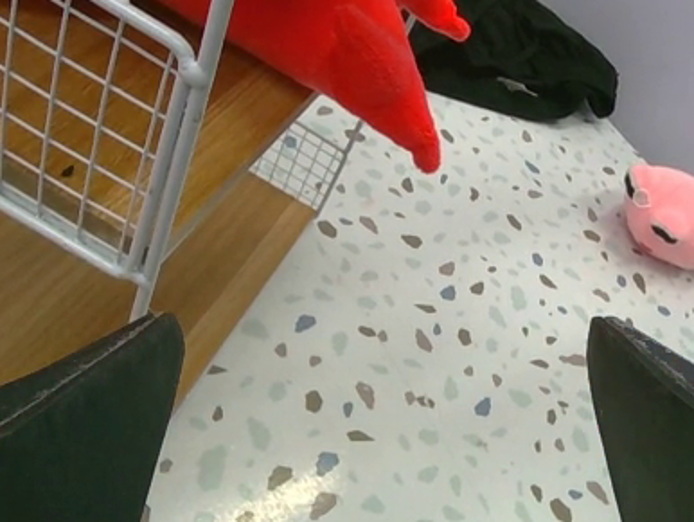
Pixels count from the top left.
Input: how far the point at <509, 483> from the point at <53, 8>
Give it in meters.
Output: 0.408 meters
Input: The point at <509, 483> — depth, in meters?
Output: 0.490 meters
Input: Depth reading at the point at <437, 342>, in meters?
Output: 0.545 meters
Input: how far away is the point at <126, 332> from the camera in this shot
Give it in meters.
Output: 0.134 meters
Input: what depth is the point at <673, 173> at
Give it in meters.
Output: 0.684 meters
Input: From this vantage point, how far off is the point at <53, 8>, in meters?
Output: 0.235 meters
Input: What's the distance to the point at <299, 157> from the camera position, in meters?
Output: 0.618 meters
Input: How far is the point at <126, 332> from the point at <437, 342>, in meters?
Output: 0.428 meters
